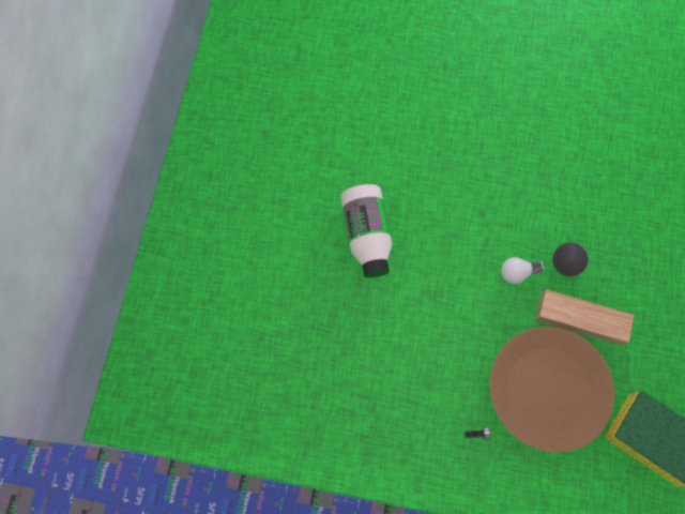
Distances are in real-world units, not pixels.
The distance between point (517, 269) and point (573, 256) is 2.5 inches.
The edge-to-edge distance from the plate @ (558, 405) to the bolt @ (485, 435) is 0.6 inches.
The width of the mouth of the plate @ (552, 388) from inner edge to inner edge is 5.3 inches.
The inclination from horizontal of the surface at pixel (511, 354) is 31 degrees.
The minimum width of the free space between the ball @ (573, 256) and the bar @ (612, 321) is 0.9 inches.
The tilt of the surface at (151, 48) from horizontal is 90 degrees.
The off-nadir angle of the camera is 17 degrees.
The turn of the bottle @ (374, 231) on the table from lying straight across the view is 80 degrees.
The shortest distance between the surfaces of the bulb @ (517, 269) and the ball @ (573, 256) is 0.5 inches.
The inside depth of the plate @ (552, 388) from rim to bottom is 0.5 inches.
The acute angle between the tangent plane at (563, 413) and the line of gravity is 90 degrees.
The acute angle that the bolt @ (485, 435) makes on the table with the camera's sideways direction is 4 degrees.
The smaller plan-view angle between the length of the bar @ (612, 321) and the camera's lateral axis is 17 degrees.
